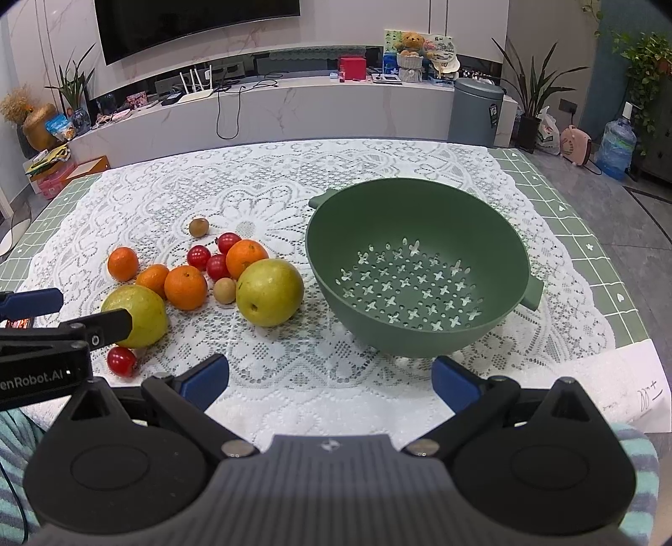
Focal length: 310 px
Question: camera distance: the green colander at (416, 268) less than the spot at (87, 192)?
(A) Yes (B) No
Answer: (A) Yes

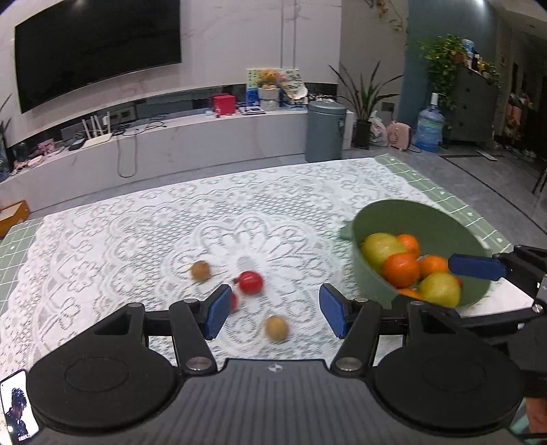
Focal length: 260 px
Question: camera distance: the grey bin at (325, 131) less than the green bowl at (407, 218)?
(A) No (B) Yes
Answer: (A) No

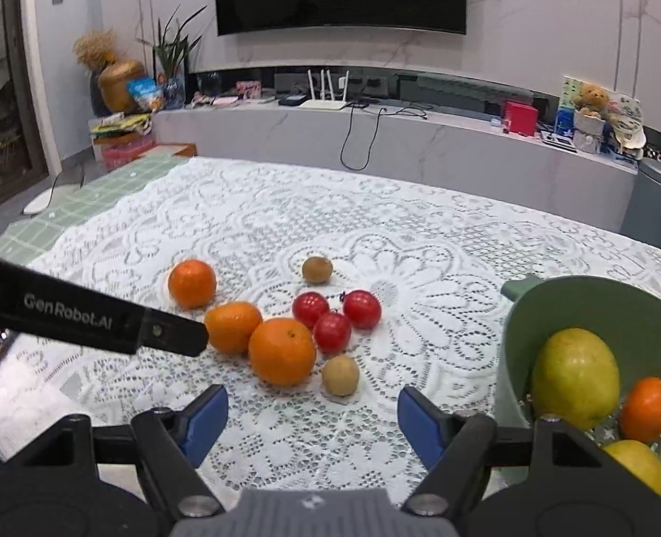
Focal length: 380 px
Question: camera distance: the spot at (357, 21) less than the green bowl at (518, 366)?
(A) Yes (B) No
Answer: (B) No

